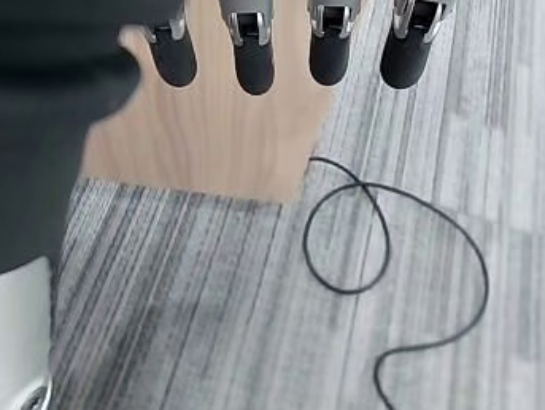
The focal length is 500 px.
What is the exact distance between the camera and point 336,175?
0.669 m

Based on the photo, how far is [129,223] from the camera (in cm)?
58.4

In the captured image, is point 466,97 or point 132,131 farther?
point 466,97

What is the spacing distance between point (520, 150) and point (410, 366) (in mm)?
369

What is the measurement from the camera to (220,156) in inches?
19.64

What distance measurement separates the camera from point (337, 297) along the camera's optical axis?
1.962 feet

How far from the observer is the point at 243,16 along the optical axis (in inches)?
5.35

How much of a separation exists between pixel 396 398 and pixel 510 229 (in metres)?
0.281

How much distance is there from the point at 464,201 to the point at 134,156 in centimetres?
44.2

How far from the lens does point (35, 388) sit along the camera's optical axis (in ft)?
0.202

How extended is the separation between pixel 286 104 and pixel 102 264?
294mm

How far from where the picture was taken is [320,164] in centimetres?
67.2

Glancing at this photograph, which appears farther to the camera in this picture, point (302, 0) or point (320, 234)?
point (320, 234)

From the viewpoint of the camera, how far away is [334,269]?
0.612 m

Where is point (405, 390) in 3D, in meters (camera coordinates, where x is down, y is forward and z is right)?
(0.203, 0.570, 0.145)

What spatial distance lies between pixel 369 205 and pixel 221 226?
196 millimetres

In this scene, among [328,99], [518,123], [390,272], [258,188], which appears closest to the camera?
[328,99]

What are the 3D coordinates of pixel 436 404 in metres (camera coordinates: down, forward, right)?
(0.218, 0.571, 0.177)

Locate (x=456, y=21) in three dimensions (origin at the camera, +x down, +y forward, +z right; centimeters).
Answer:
(-30.0, 84.2, 29.8)

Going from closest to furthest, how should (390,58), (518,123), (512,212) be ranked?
(390,58)
(512,212)
(518,123)

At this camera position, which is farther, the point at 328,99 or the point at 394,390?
the point at 394,390

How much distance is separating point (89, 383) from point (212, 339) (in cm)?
13.4

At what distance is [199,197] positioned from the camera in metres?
0.614
